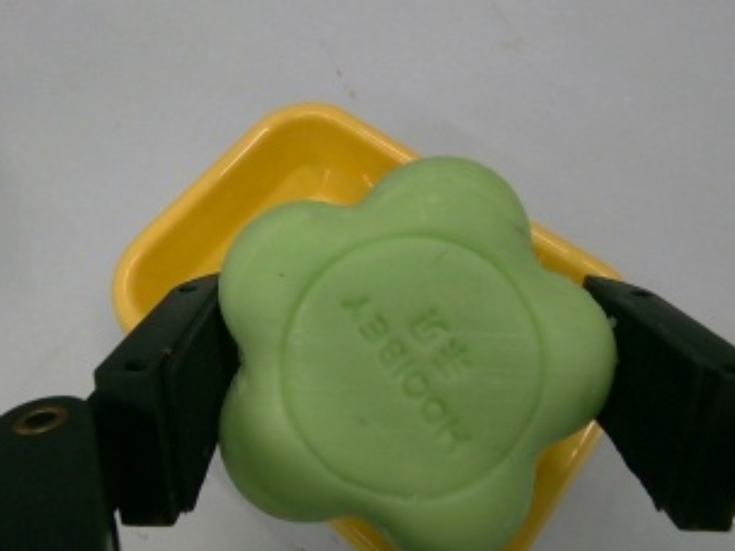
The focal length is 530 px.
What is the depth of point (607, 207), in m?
0.184
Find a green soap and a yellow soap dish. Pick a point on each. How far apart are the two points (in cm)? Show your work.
Green soap: at (428, 348), depth ≈ 7.2 cm
Yellow soap dish: at (309, 154), depth ≈ 17.7 cm
Difference in the image plane ≈ 6.0 cm
Depth difference = 17.7 − 7.2 = 10.5 cm
Total distance = √(difference in the image plane² + depth difference²) = √(6.0² + 10.5²) = 12.1 cm
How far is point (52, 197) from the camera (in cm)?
20.6
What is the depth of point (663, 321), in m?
0.078
